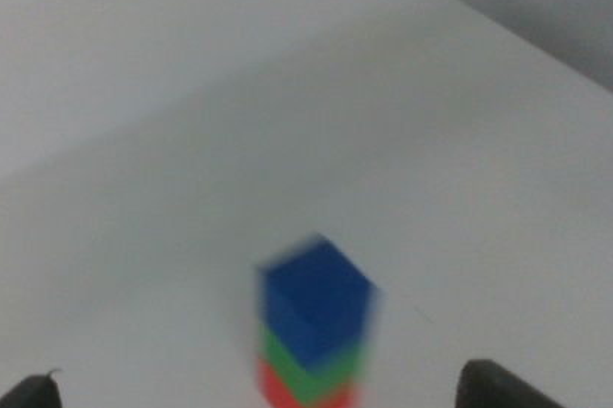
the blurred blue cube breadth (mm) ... 70
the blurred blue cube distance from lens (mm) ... 393
